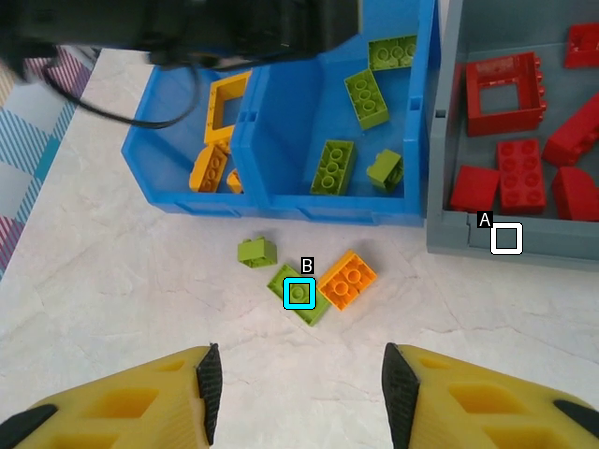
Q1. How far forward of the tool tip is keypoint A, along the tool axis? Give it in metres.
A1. 0.171

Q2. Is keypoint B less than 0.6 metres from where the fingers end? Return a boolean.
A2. true

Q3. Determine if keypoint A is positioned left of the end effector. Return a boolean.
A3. false

